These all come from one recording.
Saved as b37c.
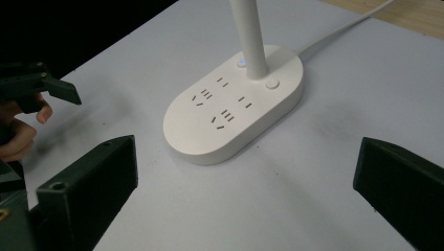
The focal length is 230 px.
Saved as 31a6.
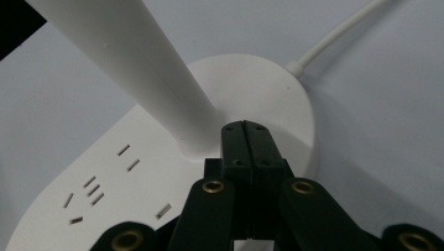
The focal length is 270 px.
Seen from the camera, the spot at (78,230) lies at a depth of 12.8 cm.
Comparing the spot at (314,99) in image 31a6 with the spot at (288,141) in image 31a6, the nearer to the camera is the spot at (288,141) in image 31a6.
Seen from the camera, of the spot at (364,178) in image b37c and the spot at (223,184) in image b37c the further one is the spot at (223,184) in image b37c.
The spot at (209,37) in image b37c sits 38.2 cm from the camera.
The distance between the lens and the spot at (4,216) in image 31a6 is 19.4 cm.
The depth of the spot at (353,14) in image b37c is 31.8 cm.
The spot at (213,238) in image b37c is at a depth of 21.3 cm.
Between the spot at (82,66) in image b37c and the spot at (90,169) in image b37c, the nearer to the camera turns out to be the spot at (90,169) in image b37c.
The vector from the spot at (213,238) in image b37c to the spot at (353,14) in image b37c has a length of 34.3 cm.
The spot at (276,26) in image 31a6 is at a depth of 19.2 cm.
